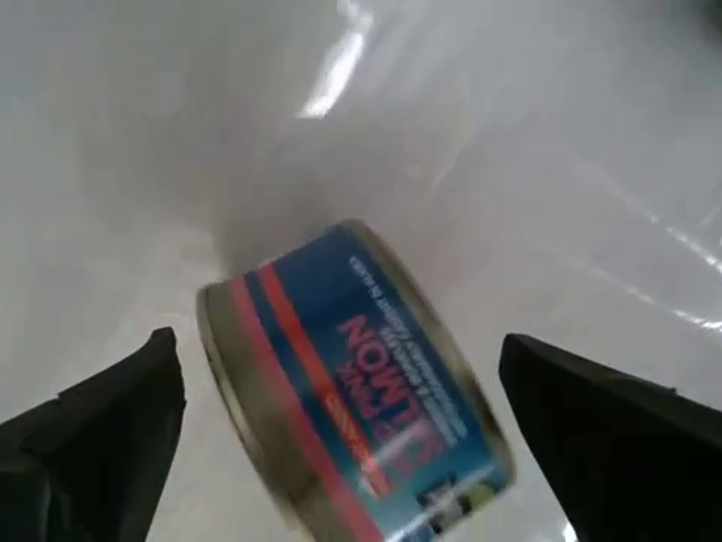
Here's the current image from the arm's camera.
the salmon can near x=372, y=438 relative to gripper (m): right by 0.00, down by 0.00, back by 0.03
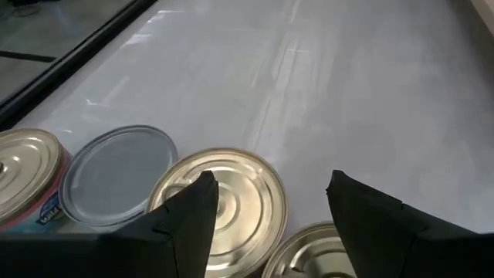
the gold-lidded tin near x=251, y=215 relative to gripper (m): left by 0.01, down by 0.04, forward by 0.03
